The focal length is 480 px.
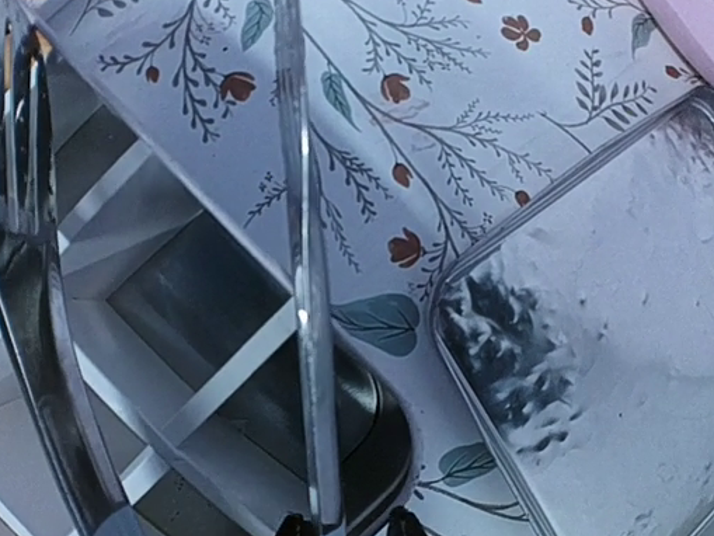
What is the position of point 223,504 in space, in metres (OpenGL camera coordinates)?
(-0.028, -0.050, -0.091)

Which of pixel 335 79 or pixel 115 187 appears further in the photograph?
pixel 335 79

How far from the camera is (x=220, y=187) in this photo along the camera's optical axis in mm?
145

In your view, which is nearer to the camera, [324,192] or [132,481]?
[132,481]

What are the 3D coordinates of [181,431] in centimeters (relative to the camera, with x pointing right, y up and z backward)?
(-3.7, -3.4, -9.3)

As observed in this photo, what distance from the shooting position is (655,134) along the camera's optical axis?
17.0cm

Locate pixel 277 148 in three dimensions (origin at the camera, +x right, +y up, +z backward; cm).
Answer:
(-2.5, 3.8, -14.9)

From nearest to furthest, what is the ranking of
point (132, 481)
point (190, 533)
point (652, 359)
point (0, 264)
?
point (0, 264) < point (132, 481) < point (190, 533) < point (652, 359)

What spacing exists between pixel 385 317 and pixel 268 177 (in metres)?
0.058

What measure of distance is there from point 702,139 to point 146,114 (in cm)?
23.0

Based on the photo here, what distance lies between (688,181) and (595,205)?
0.058m

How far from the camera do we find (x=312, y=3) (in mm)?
154

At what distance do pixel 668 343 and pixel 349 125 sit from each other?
15.0cm

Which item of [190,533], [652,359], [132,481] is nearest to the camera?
[132,481]

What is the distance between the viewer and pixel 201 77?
146 mm

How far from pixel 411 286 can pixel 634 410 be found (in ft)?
0.343

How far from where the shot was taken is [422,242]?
0.154 meters

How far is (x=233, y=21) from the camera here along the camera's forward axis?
0.489ft

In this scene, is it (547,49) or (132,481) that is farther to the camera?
(547,49)

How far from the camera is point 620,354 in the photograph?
0.161m

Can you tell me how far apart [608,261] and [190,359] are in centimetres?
15.0

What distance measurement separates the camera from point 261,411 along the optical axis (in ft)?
0.464

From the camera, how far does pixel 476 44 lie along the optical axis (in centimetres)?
16.2
